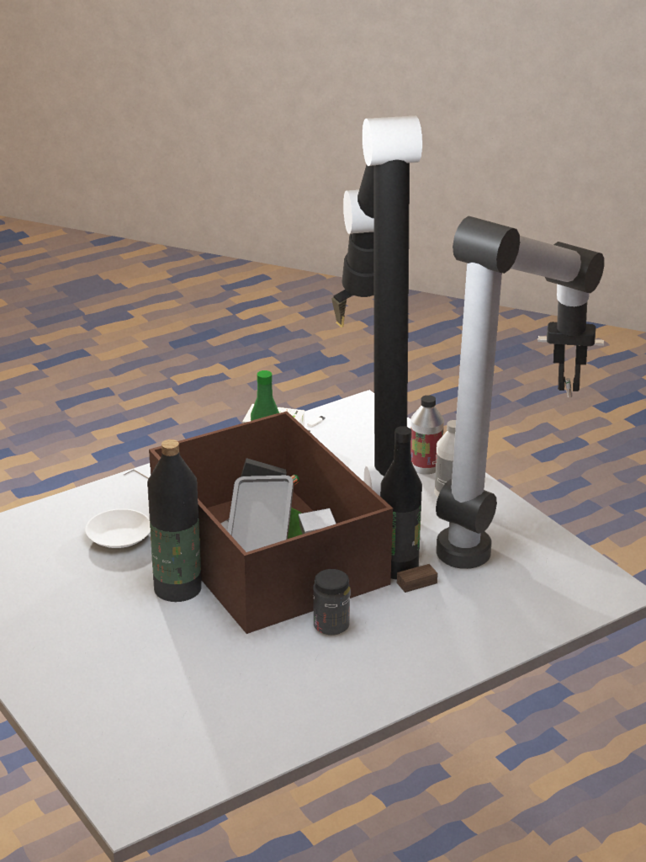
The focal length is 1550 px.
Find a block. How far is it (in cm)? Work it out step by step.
Pixel: (416, 577)
Opposite edges: (397, 583), (437, 572)
Size in pixels = sqrt((437 - 397)**2 + (583 - 572)**2) = 41 px
True size ~ 7.7 cm
Distance from the camera = focal length * true size / size in pixels = 1550 * 7.7 / 41 = 291.1 cm
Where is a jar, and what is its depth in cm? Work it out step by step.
Pixel: (331, 602)
Opposite edges: (331, 569), (331, 635)
Size in pixels = 635 - 569 = 66 px
True size ~ 11.7 cm
Distance from the camera = focal length * true size / size in pixels = 1550 * 11.7 / 66 = 274.8 cm
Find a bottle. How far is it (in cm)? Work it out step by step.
Pixel: (403, 503)
Opposite edges: (387, 502), (420, 502)
Size in pixels = 420 - 387 = 33 px
True size ~ 6.2 cm
Distance from the camera = focal length * true size / size in pixels = 1550 * 6.2 / 33 = 291.2 cm
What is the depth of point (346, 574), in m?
2.73
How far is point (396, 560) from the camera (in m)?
2.88
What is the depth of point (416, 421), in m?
3.16
